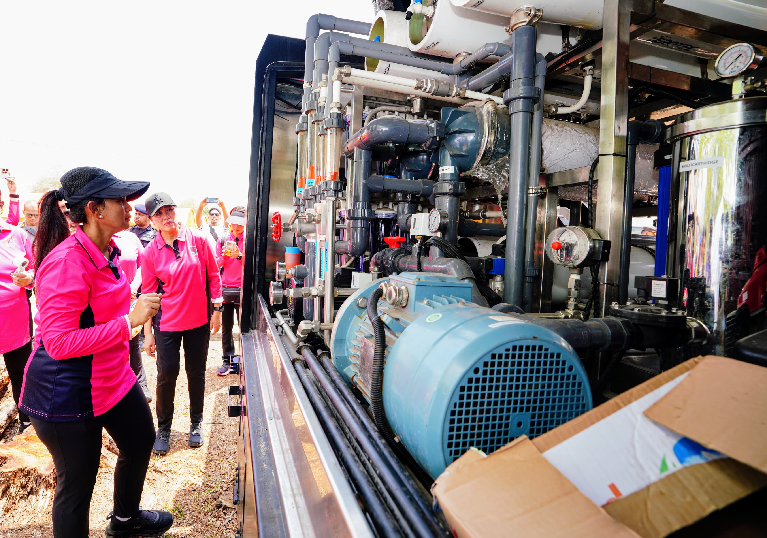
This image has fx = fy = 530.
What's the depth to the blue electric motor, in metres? 1.00 m
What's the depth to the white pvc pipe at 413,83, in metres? 2.09 m
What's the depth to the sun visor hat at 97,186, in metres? 1.71 m
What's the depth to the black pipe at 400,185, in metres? 2.21 m
